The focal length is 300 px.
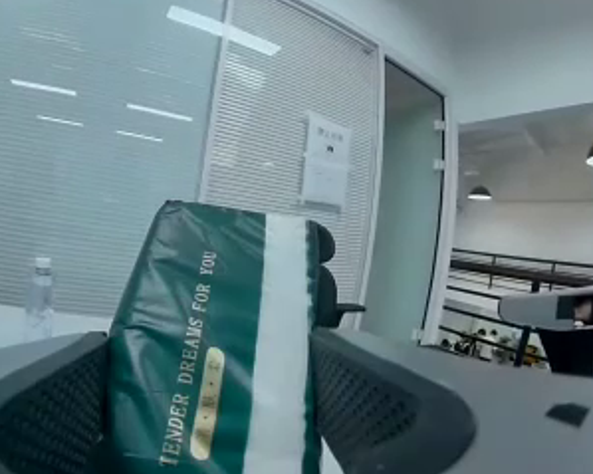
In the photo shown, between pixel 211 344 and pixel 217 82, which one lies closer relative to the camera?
pixel 211 344

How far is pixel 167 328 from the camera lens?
0.09m

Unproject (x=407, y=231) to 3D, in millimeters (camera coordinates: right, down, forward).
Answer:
(840, -34, 2325)

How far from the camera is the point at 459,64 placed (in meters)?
2.51

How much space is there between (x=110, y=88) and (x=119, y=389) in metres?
1.25

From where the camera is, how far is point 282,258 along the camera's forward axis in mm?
106

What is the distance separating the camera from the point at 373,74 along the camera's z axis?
1839mm

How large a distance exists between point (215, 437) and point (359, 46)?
215.7cm

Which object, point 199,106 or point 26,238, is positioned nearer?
point 26,238

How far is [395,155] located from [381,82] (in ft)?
1.78

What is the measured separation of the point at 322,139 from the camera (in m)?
1.59

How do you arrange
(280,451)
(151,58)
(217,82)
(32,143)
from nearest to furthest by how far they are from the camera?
1. (280,451)
2. (32,143)
3. (151,58)
4. (217,82)

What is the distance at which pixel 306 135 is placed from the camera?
153.3 centimetres

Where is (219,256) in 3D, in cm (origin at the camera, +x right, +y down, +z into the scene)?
(-2.6, 0.7, 10.1)

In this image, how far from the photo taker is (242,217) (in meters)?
0.11

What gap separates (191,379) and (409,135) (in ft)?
8.29

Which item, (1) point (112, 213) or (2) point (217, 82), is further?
(2) point (217, 82)

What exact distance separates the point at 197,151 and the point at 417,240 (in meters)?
1.87

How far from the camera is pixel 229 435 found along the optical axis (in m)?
0.07

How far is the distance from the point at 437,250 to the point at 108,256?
237.5cm

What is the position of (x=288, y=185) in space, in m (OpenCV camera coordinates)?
(-0.034, -0.256, 1.493)

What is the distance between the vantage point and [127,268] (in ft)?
3.49

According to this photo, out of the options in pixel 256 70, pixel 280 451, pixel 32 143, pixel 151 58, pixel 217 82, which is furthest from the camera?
pixel 256 70
